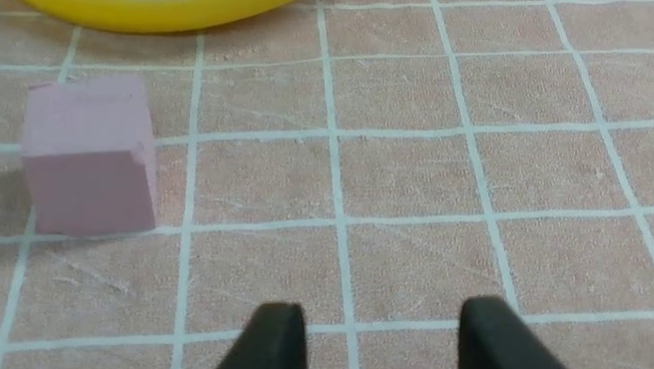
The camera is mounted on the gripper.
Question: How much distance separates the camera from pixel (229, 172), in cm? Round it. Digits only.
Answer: 30

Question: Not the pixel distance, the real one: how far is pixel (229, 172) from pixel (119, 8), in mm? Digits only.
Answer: 89

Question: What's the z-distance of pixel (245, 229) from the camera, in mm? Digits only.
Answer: 284

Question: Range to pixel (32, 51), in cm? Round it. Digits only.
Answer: 35

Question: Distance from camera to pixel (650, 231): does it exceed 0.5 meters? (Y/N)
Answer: N.

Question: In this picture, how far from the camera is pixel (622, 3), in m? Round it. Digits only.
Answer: 0.37

